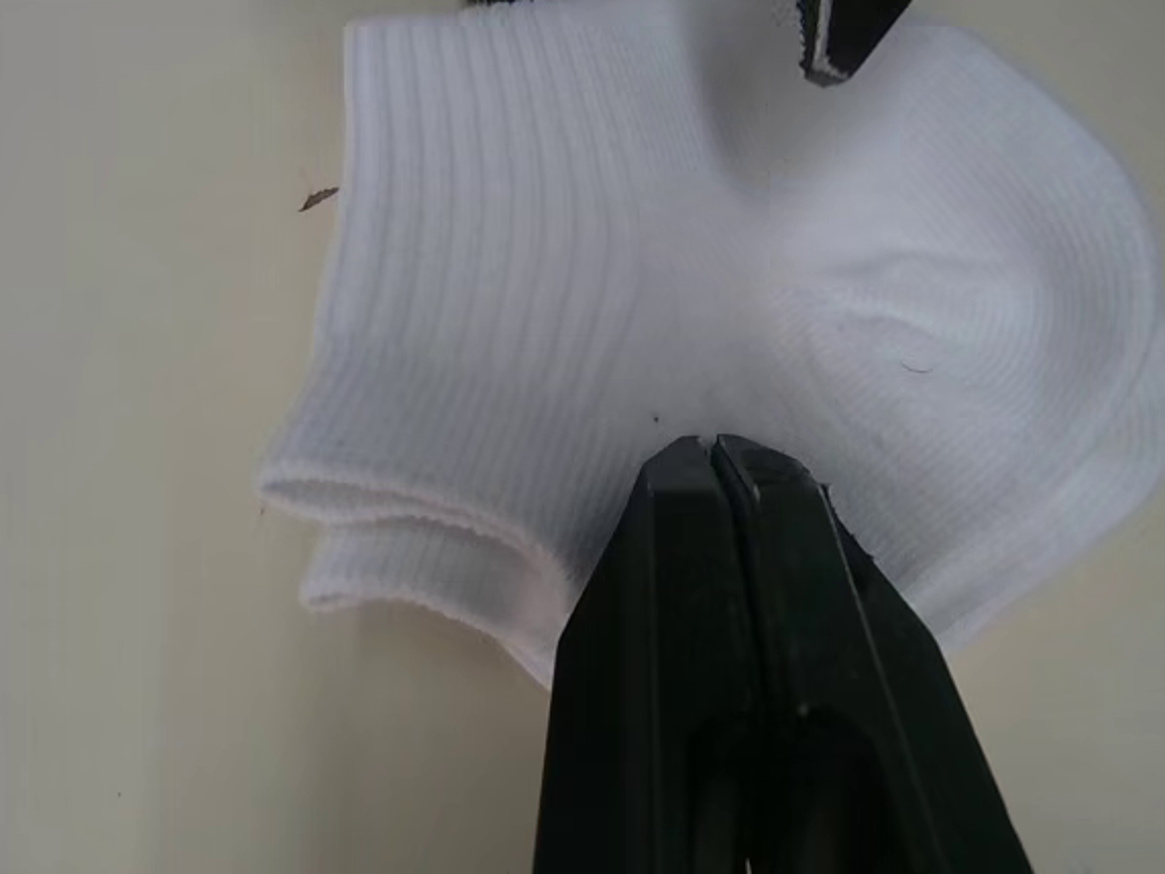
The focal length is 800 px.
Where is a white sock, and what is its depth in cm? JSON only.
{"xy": [624, 241], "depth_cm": 10.5}
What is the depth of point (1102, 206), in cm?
10.7
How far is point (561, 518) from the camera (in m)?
0.088
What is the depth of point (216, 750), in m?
0.100
